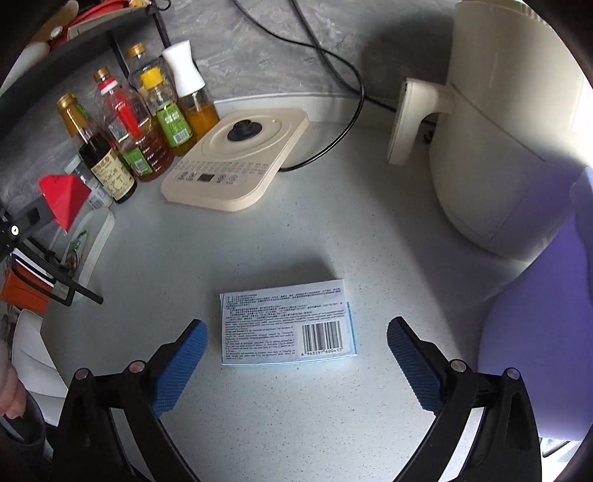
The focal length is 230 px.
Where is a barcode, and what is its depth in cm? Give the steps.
Location: (320, 337)
Opposite edges: (303, 339), (341, 334)
Size in pixels = sqrt((341 - 303)**2 + (339 - 334)**2) = 38 px
Real size ~ 2.9 cm
Depth = focal length * real size / size in pixels = 230 * 2.9 / 38 = 17.6 cm
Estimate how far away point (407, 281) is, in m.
0.19
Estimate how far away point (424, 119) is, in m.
0.27
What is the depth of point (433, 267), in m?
0.20
